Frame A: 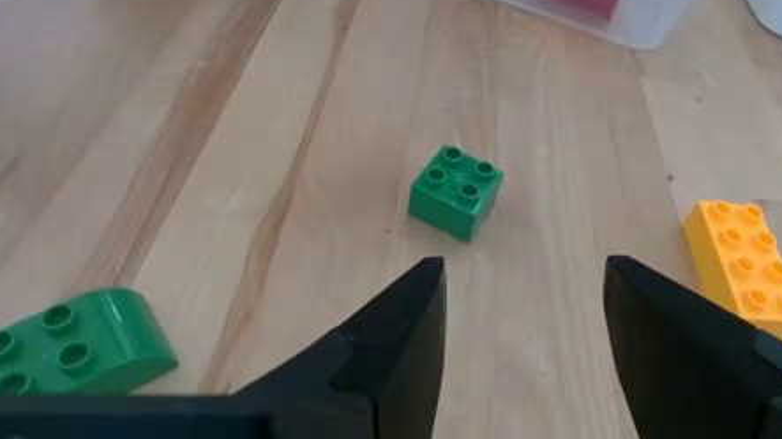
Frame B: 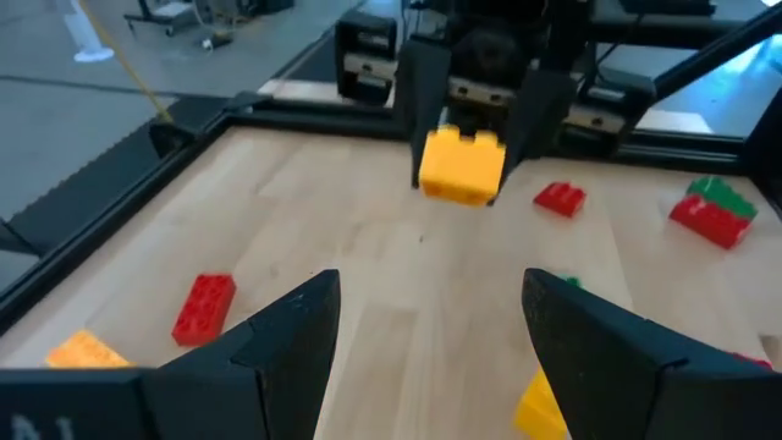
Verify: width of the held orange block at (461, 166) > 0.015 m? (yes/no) yes
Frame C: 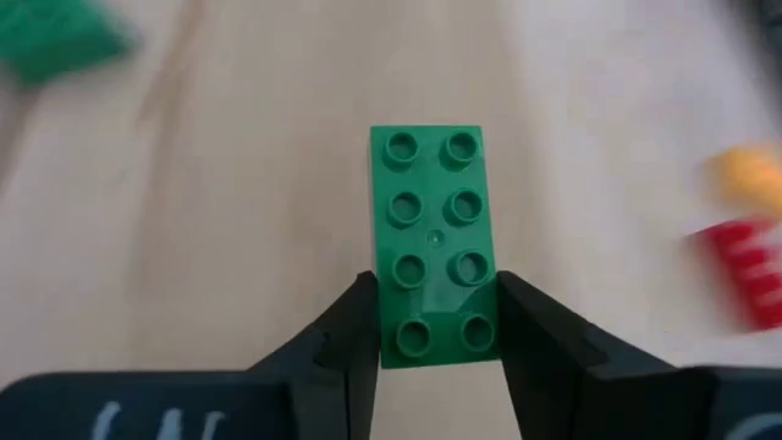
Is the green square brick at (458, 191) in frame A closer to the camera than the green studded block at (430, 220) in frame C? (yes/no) no
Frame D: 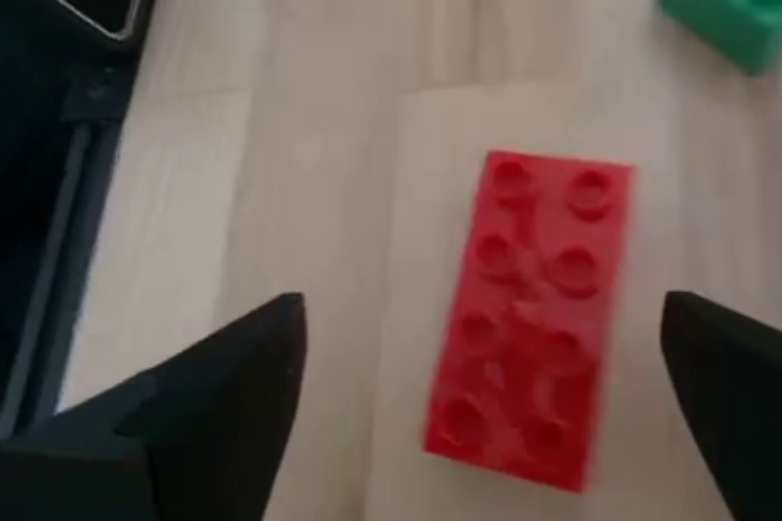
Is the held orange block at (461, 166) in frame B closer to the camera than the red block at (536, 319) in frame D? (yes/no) no
